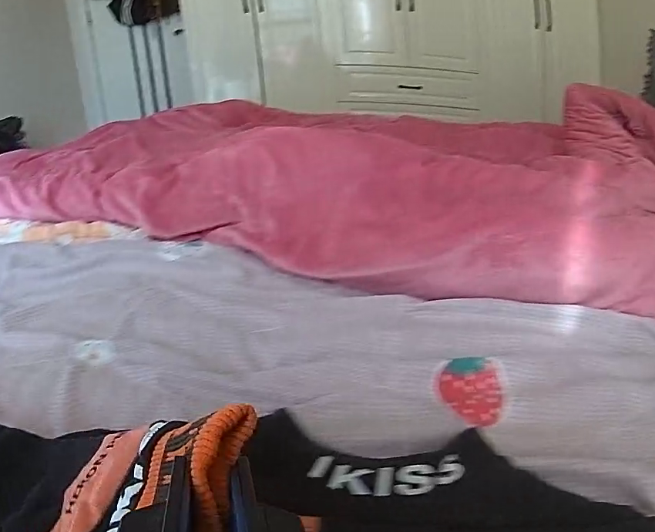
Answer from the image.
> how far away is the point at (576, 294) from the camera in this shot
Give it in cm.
43.6
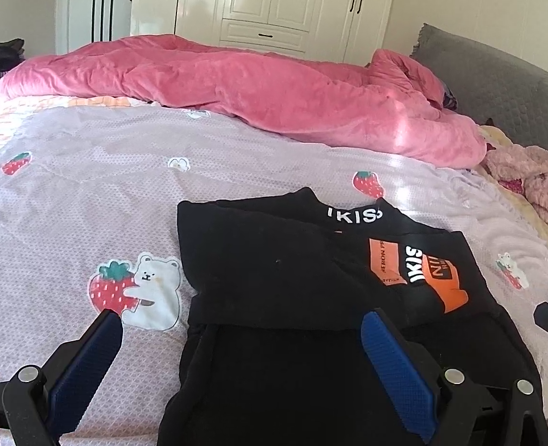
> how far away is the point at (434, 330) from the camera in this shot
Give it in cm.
27.1
